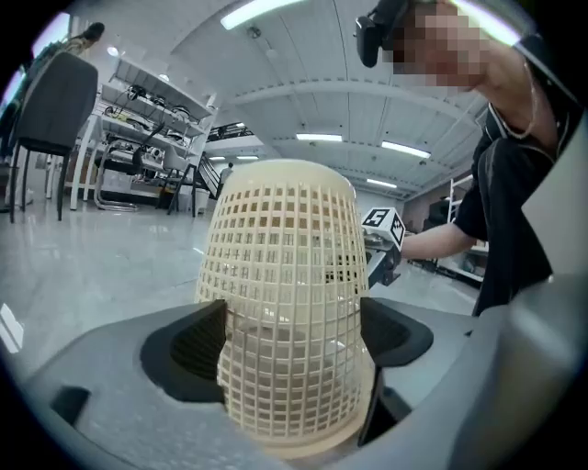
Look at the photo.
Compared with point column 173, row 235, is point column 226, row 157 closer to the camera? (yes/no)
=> no
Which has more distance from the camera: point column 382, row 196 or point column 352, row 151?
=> point column 382, row 196
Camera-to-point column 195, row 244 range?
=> 0.67 m
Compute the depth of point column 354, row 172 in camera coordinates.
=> 5.46 m
